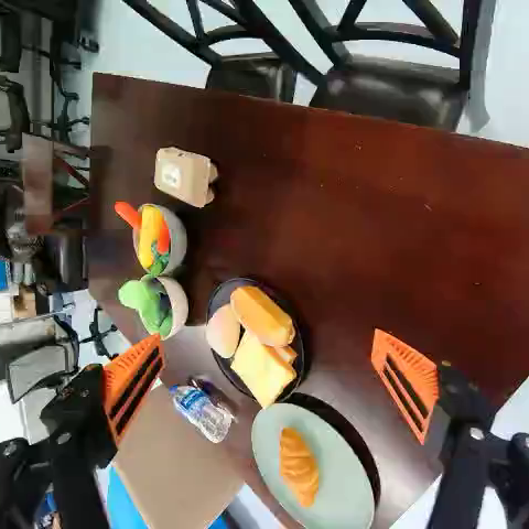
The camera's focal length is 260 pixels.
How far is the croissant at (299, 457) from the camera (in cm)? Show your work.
Real span ≈ 12.3 cm
Opposite edges: (299, 434), (299, 501)
Apparent span = 501 − 434 = 67 px
Depth = focal length × real span ÷ apparent span = 260 × 12.3 ÷ 67 = 47.7 cm
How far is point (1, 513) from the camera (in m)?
0.08
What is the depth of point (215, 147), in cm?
53.8
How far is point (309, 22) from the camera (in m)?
0.56
